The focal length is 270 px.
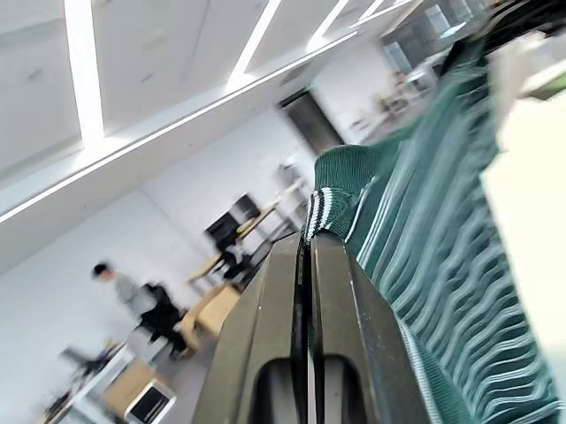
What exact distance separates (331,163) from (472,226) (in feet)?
0.343

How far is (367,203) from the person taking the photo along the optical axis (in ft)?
0.410

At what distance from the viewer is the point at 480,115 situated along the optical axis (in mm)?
169

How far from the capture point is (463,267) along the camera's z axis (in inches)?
6.48

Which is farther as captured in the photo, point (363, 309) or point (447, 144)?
point (447, 144)

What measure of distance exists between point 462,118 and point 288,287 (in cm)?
16.5

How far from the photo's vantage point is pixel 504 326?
0.758 feet

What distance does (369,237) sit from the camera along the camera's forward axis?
0.128 m

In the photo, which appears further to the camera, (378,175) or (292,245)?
(378,175)

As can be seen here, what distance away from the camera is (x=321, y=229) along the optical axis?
0.292 feet

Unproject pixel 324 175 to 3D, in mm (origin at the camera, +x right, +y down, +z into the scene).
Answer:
(13, -22, 115)

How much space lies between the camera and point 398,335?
0.058m

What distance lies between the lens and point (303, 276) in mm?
74

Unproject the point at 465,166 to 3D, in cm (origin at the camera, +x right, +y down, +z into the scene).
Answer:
(9.9, -3.5, 15.4)

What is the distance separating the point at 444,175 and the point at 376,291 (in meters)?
0.117

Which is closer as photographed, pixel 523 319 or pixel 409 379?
pixel 409 379

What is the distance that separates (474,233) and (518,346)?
13.3cm

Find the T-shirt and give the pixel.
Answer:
(416, 230)
